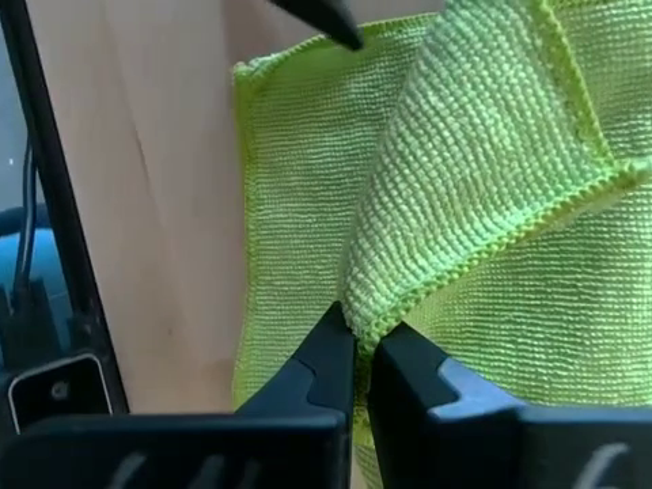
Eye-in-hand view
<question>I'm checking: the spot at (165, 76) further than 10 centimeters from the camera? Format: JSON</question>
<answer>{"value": true}</answer>
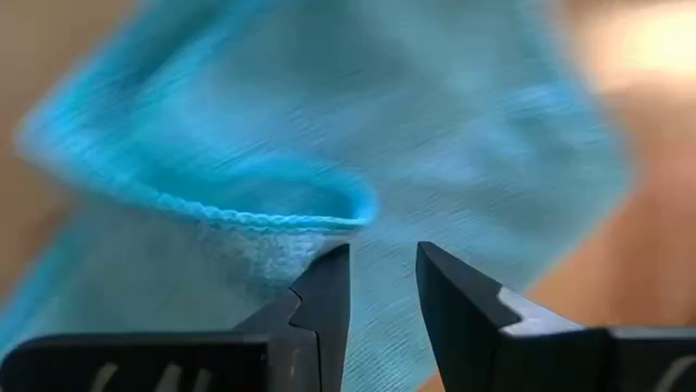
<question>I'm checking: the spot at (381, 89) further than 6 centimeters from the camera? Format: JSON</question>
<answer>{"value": true}</answer>
